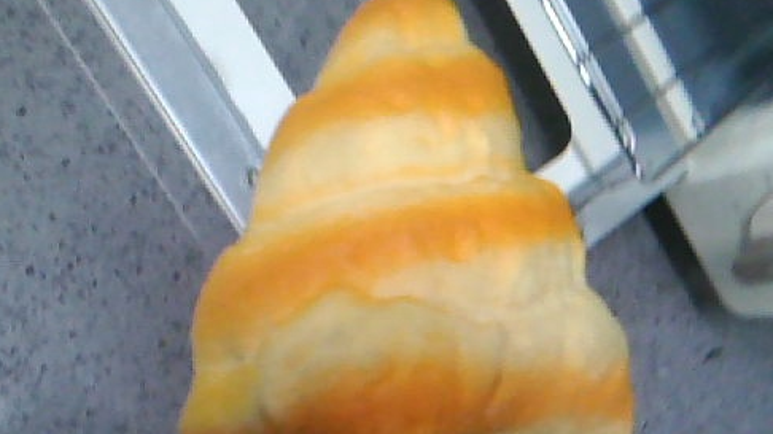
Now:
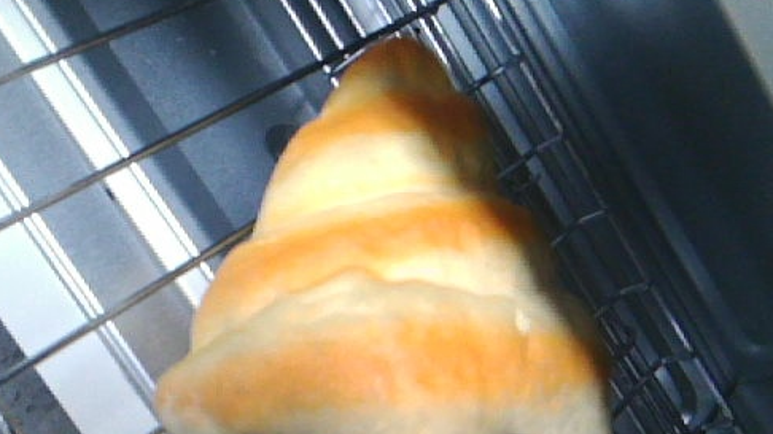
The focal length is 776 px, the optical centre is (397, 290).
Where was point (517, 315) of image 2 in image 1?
moved
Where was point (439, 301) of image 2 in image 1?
moved
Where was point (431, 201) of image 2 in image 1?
moved
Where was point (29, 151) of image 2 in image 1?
out of view
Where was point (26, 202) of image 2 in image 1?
out of view
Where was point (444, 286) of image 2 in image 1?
moved
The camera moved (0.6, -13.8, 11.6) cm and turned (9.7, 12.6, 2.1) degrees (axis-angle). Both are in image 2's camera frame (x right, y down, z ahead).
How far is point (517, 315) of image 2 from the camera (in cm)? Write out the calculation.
Same point in image 1: it moved, so can't triangulate
Depth by eye: about 11.9 cm
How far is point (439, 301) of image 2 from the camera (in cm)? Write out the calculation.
Same point in image 1: it moved, so can't triangulate
Depth by eye: about 11.5 cm
